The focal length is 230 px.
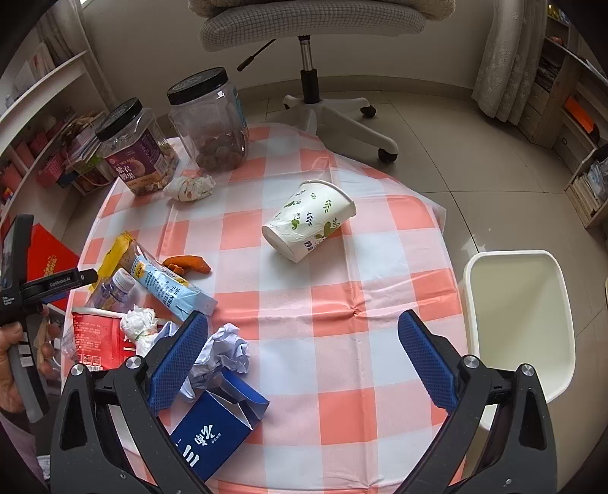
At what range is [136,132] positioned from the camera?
26.0 cm

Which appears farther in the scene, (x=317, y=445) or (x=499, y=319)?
(x=499, y=319)

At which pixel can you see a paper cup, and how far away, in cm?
[308, 224], 22.5 cm

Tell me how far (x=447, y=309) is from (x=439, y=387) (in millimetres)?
183

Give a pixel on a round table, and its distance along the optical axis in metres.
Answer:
(380, 289), 0.234 metres

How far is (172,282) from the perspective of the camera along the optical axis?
0.20 metres

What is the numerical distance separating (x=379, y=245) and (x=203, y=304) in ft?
0.65

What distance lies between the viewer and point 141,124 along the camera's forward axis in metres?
0.27

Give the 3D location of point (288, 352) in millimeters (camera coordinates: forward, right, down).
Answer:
(214, -15, 102)

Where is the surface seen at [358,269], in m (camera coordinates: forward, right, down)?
(0.248, 0.059, 0.022)

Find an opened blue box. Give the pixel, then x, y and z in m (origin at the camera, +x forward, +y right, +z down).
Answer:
(213, 429), at (0.145, -0.078, 0.156)

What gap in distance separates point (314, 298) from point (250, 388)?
111 millimetres

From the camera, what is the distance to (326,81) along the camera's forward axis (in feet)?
3.16

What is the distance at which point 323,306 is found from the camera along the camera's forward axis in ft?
0.76

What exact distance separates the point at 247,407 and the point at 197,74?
445mm

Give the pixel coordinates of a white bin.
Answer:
(521,323)

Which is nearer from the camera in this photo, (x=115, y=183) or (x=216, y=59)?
(x=115, y=183)

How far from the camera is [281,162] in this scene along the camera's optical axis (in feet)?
1.13

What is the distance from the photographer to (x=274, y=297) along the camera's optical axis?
0.801 ft

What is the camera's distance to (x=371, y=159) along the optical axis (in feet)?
2.30
